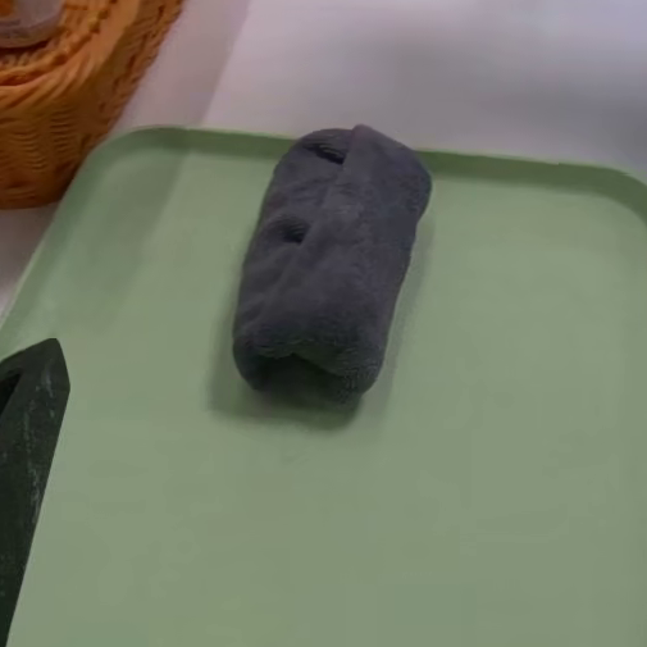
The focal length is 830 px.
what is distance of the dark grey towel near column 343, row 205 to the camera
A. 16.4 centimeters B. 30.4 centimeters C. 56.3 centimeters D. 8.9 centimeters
B
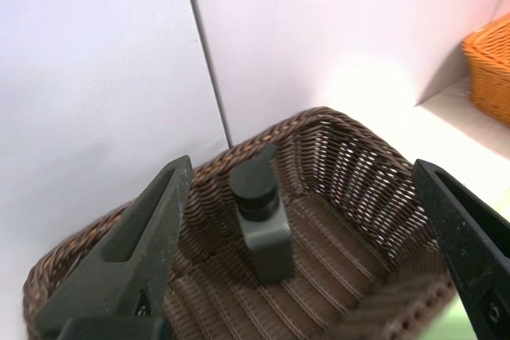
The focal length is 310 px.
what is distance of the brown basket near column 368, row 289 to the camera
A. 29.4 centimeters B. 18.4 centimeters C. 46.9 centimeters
A
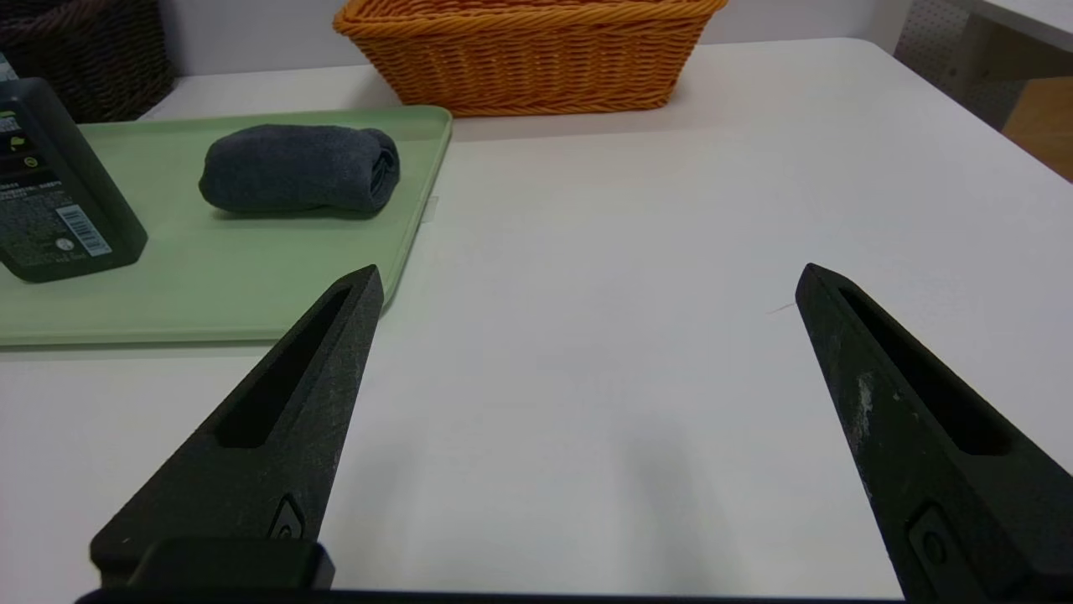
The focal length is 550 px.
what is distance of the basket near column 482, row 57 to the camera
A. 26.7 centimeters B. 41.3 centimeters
B
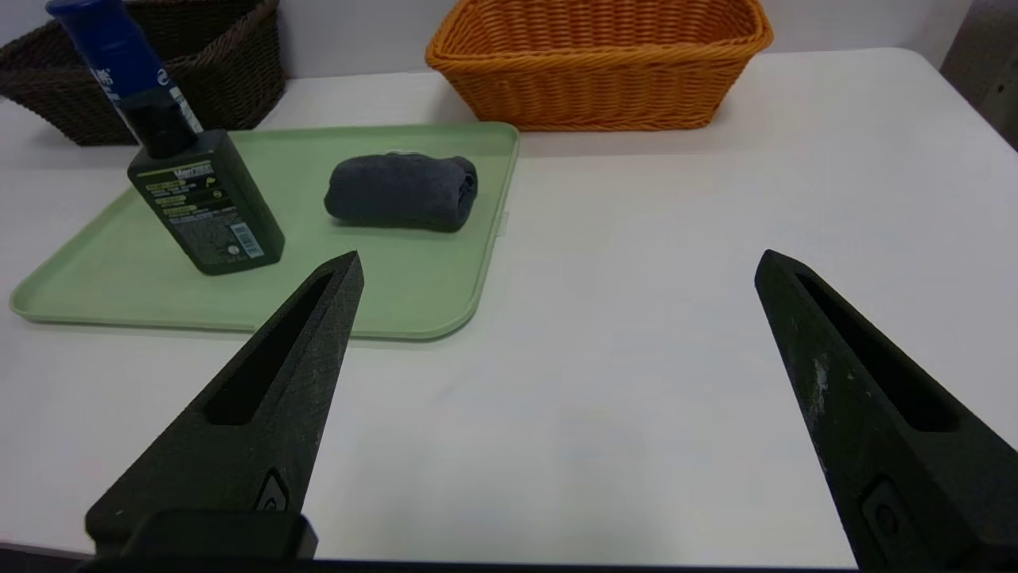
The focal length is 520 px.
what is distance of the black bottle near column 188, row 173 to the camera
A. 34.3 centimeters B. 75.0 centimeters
A
